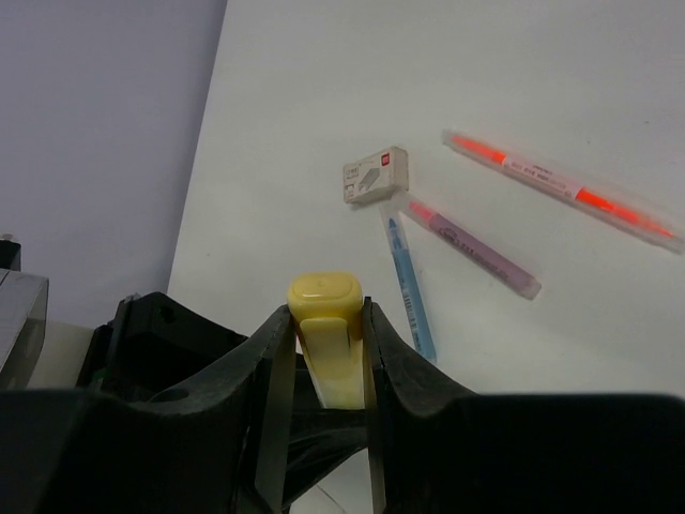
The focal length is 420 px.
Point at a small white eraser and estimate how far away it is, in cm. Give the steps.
Location: (375, 177)
Opposite edges: (368, 156), (383, 198)
Apparent size = sqrt((383 - 368)**2 + (198 - 156)**2) = 45 px
True size ~ 3.3 cm
Depth = focal length * true size / apparent size = 420 * 3.3 / 45 = 30.8 cm
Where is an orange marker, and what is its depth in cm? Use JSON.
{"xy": [554, 184], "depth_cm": 22.4}
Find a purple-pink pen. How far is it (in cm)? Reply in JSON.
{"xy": [431, 220], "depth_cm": 27.7}
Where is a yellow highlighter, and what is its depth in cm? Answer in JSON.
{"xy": [324, 300], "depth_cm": 12.6}
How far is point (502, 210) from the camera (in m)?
0.249
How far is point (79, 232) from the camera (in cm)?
53.8
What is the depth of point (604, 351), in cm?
20.3
